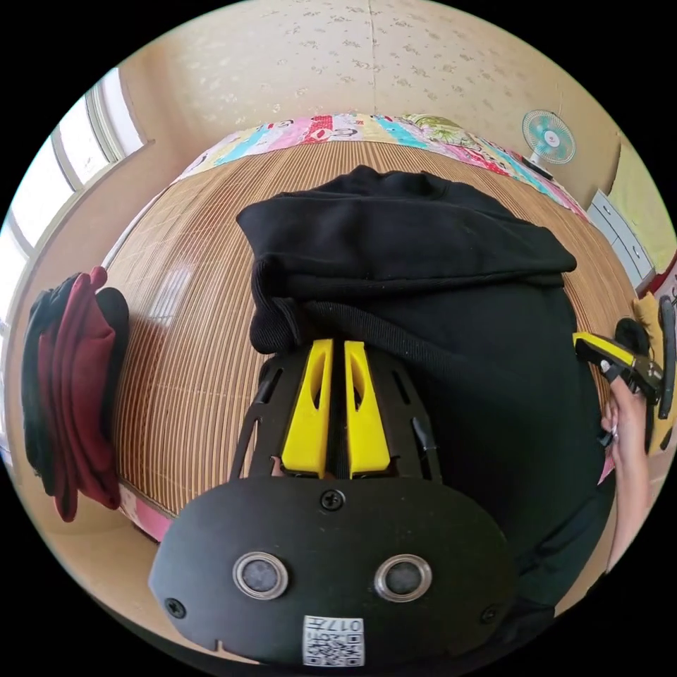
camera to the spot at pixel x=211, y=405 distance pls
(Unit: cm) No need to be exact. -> 23cm.
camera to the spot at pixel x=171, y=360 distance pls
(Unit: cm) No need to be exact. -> 25cm.
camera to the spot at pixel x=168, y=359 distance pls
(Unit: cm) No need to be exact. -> 25cm.
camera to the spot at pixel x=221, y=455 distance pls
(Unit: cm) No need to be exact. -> 20cm.
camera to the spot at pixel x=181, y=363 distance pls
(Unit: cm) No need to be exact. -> 25cm.
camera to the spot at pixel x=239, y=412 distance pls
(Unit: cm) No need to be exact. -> 22cm.
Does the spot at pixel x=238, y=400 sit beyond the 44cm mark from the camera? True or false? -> False.
